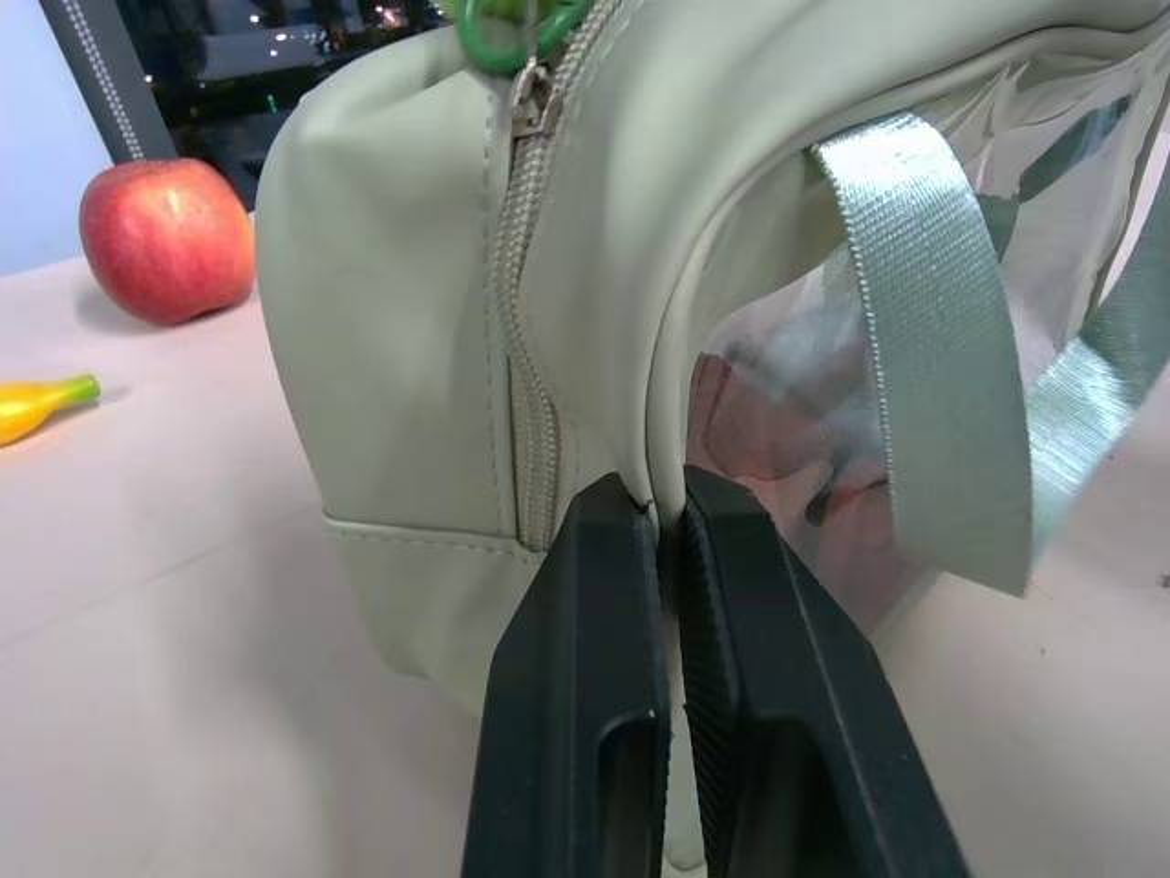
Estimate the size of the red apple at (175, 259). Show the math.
Actual size ≈ 8.5 cm
Edge pixels: (142, 161), (194, 315)
Size in pixels = sqrt((194 - 142)^2 + (315 - 161)^2) = 163 px
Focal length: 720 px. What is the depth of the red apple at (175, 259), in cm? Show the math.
Distance = focal length * actual size / size in pixels = 720 * 8.5 / 163 = 37.5 cm
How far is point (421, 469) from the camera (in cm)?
13.5
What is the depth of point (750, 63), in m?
0.08
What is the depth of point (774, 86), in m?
0.08
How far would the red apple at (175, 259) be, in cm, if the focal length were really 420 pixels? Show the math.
Distance = focal length * actual size / size in pixels = 420 * 8.5 / 163 = 21.9 cm
